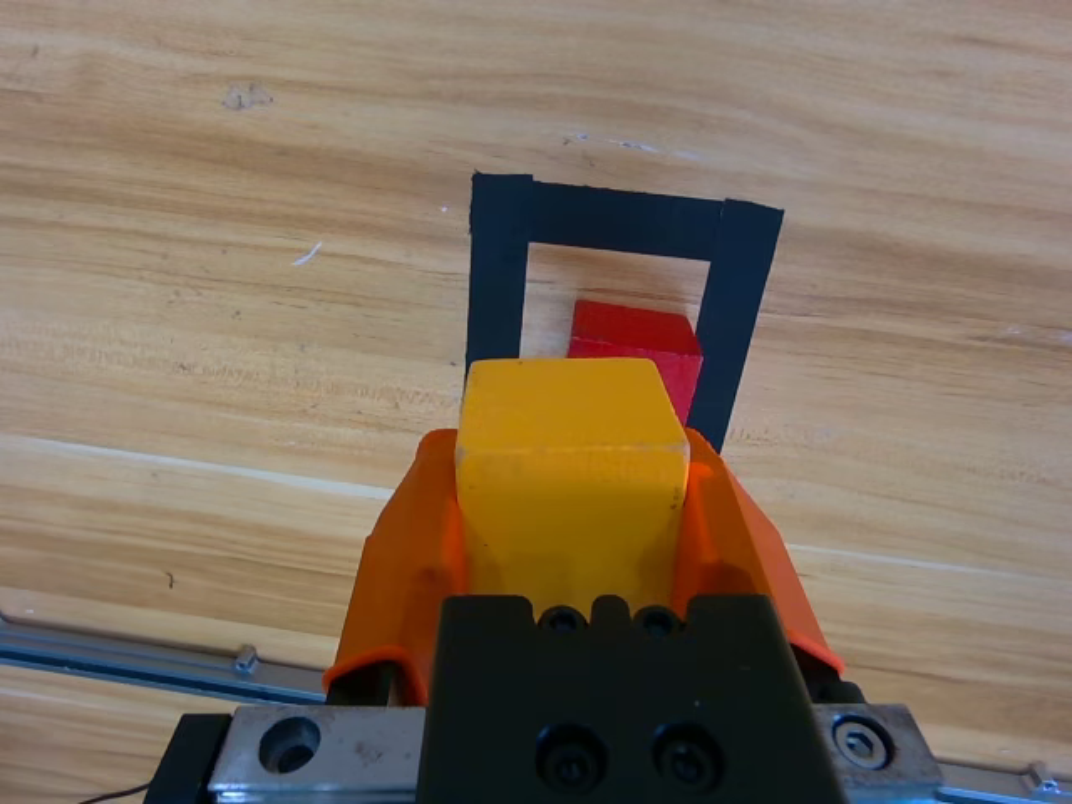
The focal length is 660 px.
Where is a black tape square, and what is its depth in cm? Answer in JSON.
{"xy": [498, 267], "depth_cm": 23.1}
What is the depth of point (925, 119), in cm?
19.7
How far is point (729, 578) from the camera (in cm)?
10.1
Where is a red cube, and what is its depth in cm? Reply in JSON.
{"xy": [635, 342], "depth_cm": 19.9}
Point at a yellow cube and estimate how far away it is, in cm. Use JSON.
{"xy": [573, 471], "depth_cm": 11.6}
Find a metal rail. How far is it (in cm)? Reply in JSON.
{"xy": [118, 650], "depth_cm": 32.7}
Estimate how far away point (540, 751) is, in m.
0.066
